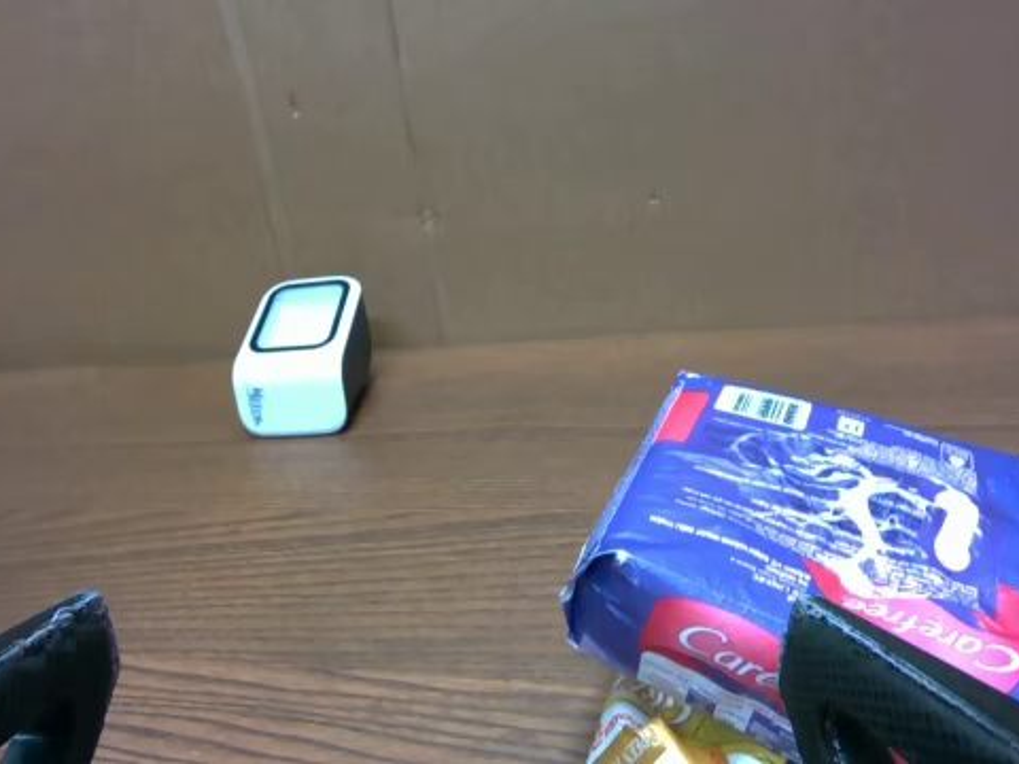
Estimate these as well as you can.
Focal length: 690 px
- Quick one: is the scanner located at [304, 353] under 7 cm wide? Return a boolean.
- False
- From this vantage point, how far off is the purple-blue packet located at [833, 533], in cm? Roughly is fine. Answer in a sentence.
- The range from the camera to the purple-blue packet located at [833, 533] is 21 cm.
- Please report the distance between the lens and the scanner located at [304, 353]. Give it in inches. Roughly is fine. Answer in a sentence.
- In camera coordinates, the scanner located at [304, 353] has a depth of 21 in.
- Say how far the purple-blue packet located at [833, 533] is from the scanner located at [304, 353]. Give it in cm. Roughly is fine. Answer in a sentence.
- The distance from the purple-blue packet located at [833, 533] to the scanner located at [304, 353] is 39 cm.
